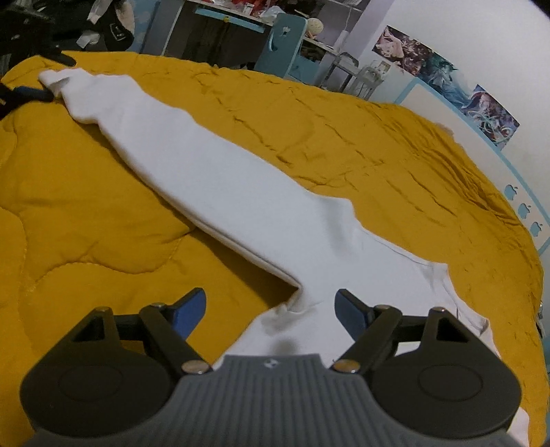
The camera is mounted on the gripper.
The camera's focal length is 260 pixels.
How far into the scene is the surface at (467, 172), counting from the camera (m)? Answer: about 1.219 metres
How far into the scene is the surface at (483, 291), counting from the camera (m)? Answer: about 0.494 metres
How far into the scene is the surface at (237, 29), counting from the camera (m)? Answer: about 2.109 metres
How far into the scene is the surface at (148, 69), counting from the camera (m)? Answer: about 0.368 metres
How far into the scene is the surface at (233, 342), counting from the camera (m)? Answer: about 0.177 metres
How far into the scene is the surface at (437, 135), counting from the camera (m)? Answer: about 1.318 metres
